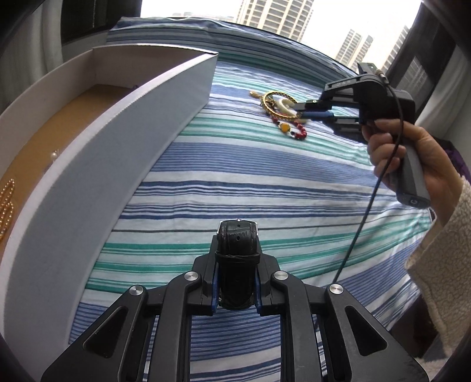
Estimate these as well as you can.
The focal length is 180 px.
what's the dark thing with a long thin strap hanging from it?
it looks like a cordless power drill.

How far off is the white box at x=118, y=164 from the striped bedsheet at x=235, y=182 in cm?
about 13.6 cm

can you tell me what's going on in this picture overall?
a person's hand is holding a power tool over a striped cloth, with a white open container off to the left. a small cluster of colorful items lies toward the back, and a black gripper shows at the bottom edge.

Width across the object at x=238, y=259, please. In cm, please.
about 1.9 cm

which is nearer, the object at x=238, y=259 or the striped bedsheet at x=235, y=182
the object at x=238, y=259

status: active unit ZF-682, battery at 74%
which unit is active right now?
unit ZF-682

